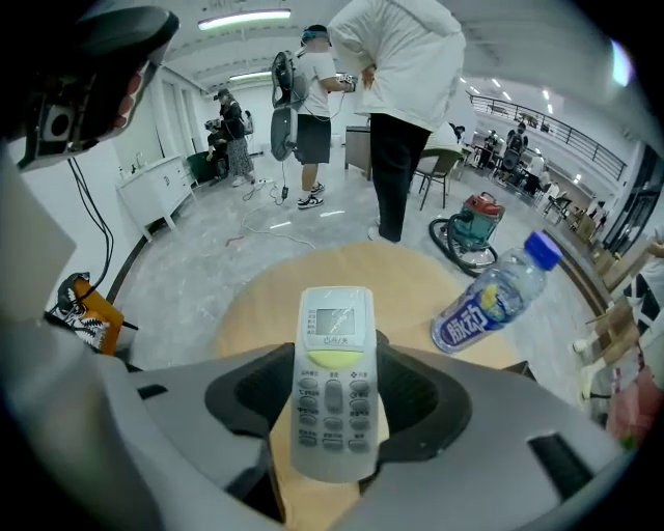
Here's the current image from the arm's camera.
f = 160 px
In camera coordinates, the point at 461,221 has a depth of 101.1 cm.
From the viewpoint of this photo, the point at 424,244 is 111.9 cm away.
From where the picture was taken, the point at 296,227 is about 124.6 cm away.
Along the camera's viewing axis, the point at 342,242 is 111.9 cm out.
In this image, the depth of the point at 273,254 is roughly 103.1 cm.
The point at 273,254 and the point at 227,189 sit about 198.2 cm from each other.
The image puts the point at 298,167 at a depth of 264.9 cm.
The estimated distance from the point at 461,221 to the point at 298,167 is 280.5 cm.
